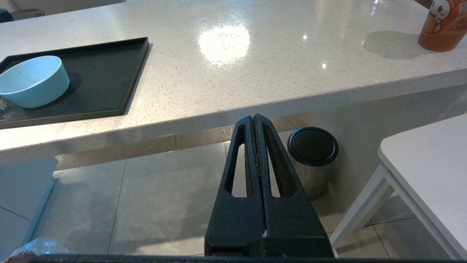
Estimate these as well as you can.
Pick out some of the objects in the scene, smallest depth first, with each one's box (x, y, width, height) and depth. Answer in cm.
- orange cup: [418, 0, 49, 52]; 39.5 cm
- white chair: [330, 114, 137, 146]; 41.9 cm
- black tray: [0, 37, 149, 91]; 48.5 cm
- light blue bowl: [0, 56, 70, 52]; 48.7 cm
- metal trash can: [287, 127, 52, 74]; 94.9 cm

